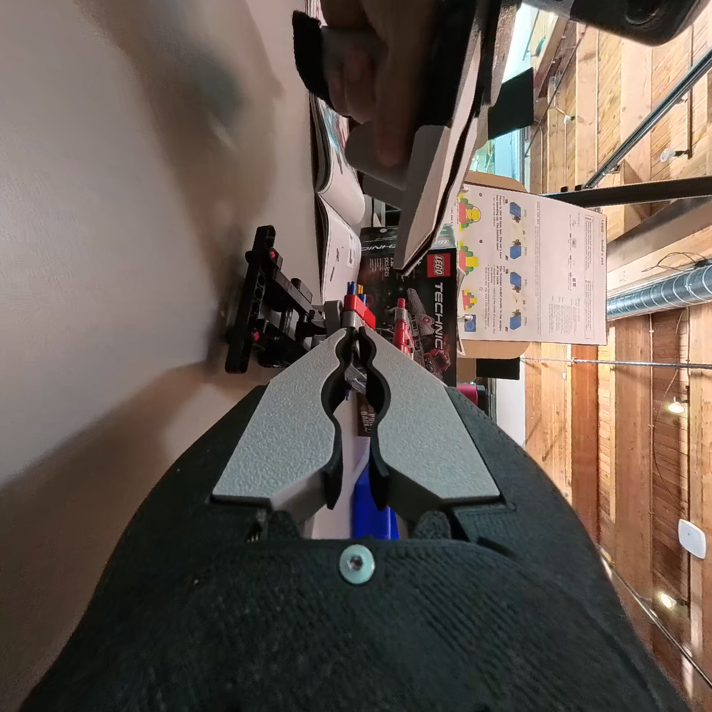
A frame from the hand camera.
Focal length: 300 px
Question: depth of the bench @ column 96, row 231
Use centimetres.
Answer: 9.7

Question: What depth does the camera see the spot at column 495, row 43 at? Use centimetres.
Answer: 14.3

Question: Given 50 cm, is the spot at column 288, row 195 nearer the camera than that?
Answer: yep

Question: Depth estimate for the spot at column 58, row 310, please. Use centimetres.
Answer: 8.7

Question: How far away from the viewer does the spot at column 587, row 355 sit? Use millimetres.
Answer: 4891

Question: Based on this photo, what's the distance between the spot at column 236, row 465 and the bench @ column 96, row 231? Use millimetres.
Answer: 91

